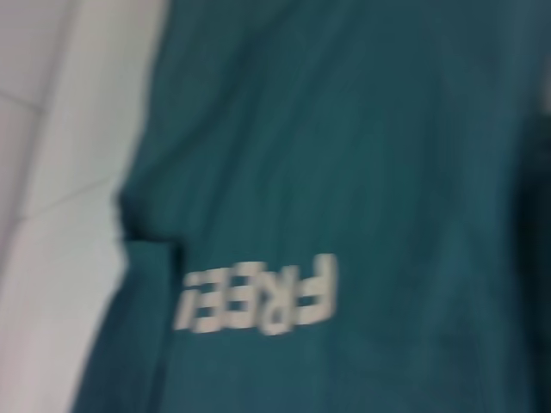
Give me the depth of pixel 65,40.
100.9 centimeters
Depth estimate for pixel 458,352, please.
27.6 centimeters
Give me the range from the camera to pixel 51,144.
88.3 centimeters
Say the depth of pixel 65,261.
69.5 centimeters
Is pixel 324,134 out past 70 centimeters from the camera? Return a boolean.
false
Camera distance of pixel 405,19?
38.4 centimeters
